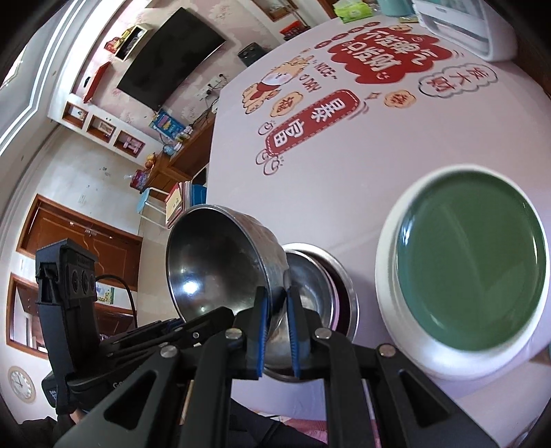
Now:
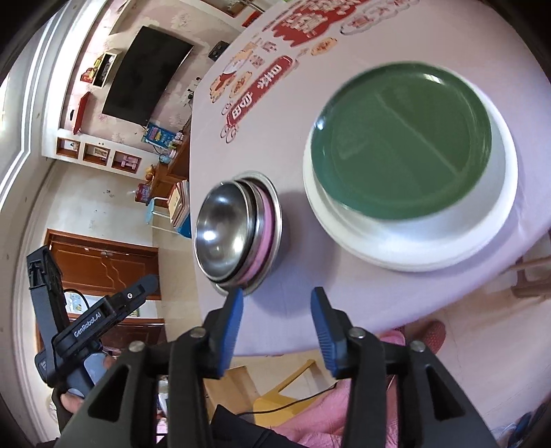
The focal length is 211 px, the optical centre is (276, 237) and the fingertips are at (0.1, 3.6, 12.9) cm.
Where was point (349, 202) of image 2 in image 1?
[418, 318]
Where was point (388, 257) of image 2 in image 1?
[438, 368]
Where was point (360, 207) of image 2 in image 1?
[426, 326]
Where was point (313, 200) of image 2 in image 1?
[382, 297]
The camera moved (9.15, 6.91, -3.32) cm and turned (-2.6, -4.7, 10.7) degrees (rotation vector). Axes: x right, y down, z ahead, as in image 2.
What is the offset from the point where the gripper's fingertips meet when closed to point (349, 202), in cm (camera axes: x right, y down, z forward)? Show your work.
Match in image 1: (418, 318)
Lens distortion: too large to triangulate
Estimated depth ≈ 16.2 cm
Right of the camera ≈ 5.9 cm
Down from the camera ≈ -2.8 cm
Offset = (right, down, depth) - fingertips = (5.9, -2.8, 16.2) - (0.1, 3.6, 12.9) = (5.8, -6.4, 3.3) cm
Between the fingers? no
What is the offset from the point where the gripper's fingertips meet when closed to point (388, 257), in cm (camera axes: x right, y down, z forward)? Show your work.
Match in image 1: (438, 368)
Lens distortion: too large to triangulate
Estimated depth ≈ 15.0 cm
Right of the camera ≈ 8.9 cm
Down from the camera ≈ 1.6 cm
Offset = (right, down, depth) - fingertips = (8.9, 1.6, 15.0) - (0.1, 3.6, 12.9) = (8.8, -2.0, 2.1) cm
Between the fingers? no
